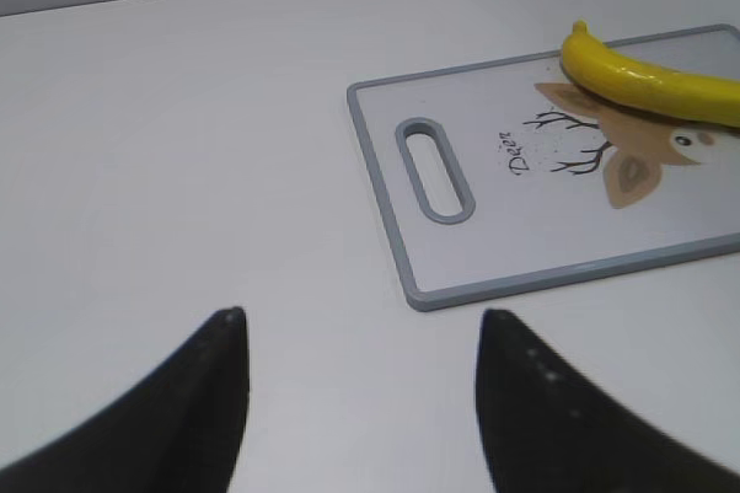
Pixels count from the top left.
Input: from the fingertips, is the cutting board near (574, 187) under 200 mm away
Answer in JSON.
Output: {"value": false}
